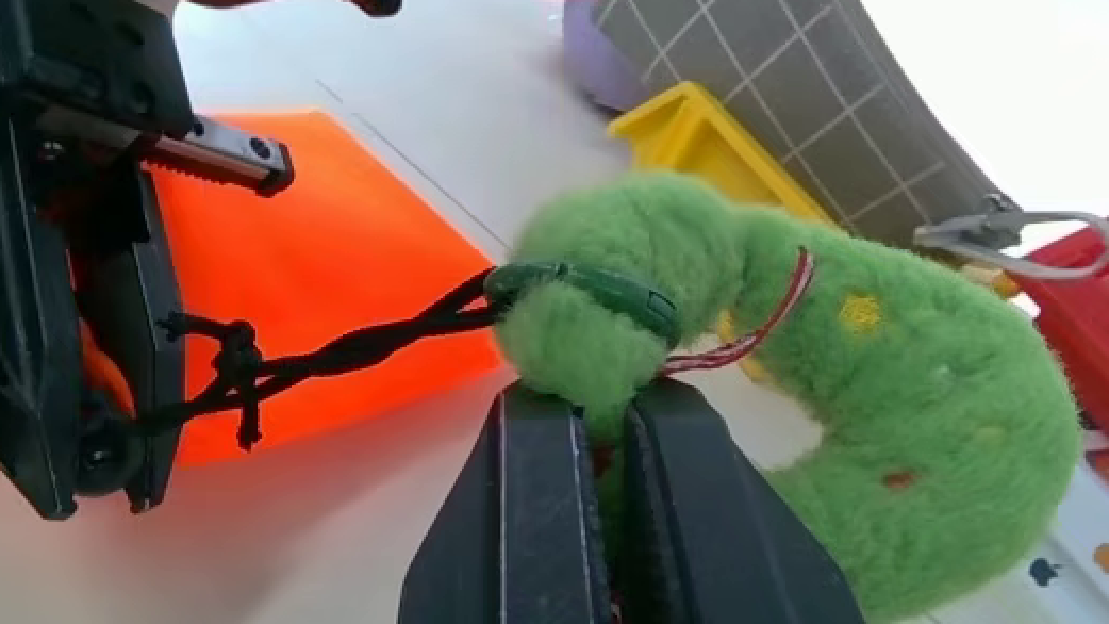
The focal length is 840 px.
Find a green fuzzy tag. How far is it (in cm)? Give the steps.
Pixel: (833, 395)
Endpoints: (556, 200), (1043, 536)
Span in the image = √((1043 − 556)² + (536 − 200)²) = 592 px
Physical span ≈ 7.2 cm
Depth = focal length × physical span / span in the image = 840 × 7.2 / 592 = 10.2 cm
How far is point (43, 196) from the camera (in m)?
0.161
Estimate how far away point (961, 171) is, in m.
0.349
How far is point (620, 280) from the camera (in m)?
0.089
